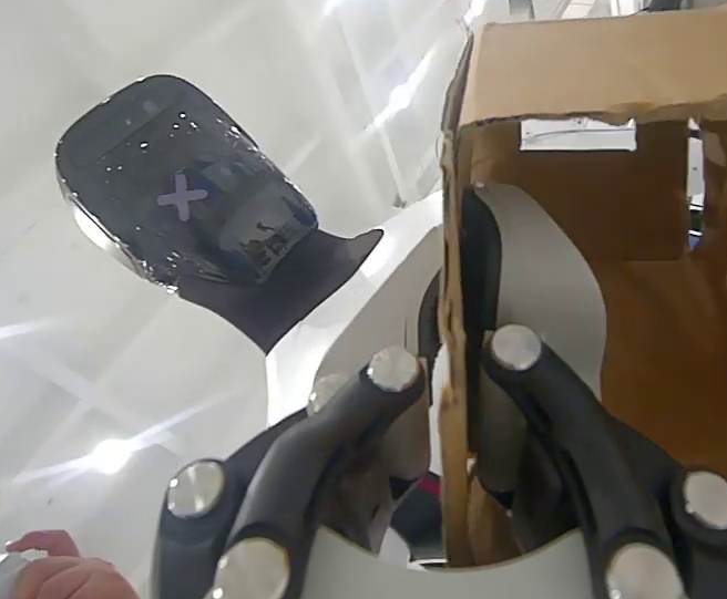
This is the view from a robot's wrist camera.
the surface at (172, 121) or the surface at (405, 296) in front ... the surface at (405, 296)
nearer of the surface at (30, 106) and the surface at (34, 369) ... the surface at (30, 106)
depth of the surface at (311, 559) ... 0.068 m
